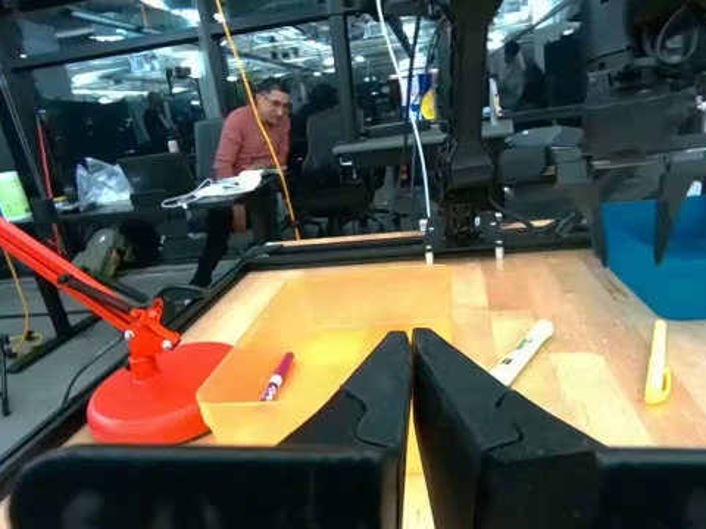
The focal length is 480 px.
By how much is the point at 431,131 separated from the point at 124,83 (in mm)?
2909

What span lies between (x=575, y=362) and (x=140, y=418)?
384mm

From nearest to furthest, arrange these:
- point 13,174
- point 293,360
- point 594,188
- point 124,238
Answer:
point 594,188
point 293,360
point 13,174
point 124,238

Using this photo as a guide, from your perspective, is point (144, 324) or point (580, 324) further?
point (580, 324)

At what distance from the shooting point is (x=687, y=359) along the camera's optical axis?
409mm

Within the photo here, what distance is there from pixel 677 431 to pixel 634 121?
22.0 cm

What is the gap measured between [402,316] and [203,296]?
0.985ft

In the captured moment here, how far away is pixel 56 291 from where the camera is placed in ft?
9.57

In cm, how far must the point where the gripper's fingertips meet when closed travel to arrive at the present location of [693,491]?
7.6

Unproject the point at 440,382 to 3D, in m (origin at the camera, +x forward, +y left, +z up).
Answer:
(0.078, -0.014, -0.019)

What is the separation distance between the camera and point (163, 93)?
3.44 metres

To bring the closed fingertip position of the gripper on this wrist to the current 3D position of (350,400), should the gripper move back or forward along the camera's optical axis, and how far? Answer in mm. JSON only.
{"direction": "back", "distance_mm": 39}

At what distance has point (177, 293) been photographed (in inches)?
26.87

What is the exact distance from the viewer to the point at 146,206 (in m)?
2.23

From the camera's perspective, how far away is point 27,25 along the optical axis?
3194mm

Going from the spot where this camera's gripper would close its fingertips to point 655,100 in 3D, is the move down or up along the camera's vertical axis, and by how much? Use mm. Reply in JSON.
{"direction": "up", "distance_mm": 126}

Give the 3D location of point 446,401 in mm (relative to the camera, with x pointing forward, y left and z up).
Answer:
(73, -14, -21)

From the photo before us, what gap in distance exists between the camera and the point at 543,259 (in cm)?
69.0

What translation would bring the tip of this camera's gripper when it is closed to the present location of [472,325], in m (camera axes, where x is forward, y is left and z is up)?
(0.416, -0.120, -0.048)

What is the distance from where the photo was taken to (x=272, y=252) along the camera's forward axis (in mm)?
878

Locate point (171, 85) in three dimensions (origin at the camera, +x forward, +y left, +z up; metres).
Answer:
(3.433, 1.296, 1.275)

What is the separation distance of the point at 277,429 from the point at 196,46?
3637 millimetres

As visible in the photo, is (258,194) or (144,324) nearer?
(144,324)

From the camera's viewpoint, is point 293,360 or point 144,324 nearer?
point 144,324

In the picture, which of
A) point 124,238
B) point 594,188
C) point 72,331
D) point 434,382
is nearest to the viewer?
point 434,382

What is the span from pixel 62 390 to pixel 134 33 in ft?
8.25

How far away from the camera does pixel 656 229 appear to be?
1.175 feet
